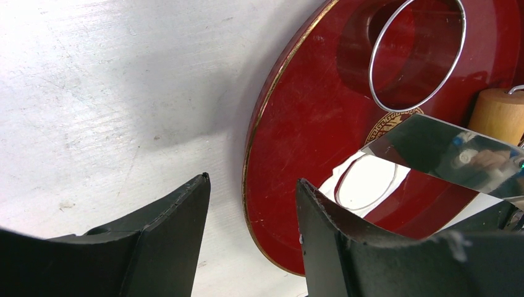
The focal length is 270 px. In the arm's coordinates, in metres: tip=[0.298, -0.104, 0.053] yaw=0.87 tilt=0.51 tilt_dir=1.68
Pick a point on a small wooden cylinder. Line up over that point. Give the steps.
Small wooden cylinder: pixel (497, 117)
Where the gripper would land: (241, 164)
Gap right in the picture: about 0.233 m
Gap up in the picture: about 0.000 m
Picture right, in the arm's axes = (cos(yaw), sin(yaw)) = (cos(0.87), sin(0.87)) = (0.645, 0.764)
Picture up, in the arm's axes = (-sin(yaw), cos(yaw)) = (-0.764, 0.645)
Move = gap right * picture right + gap up * picture up = 0.233 * (0.645, 0.764) + 0.000 * (-0.764, 0.645) = (0.150, 0.178) m
Goal = tip + move = (0.298, -0.104) + (0.150, 0.178) = (0.448, 0.074) m
Distance to move = sqrt(0.150^2 + 0.178^2) = 0.233 m
Lined up to begin with (within 0.02 m)? 0.233 >= 0.02, so no
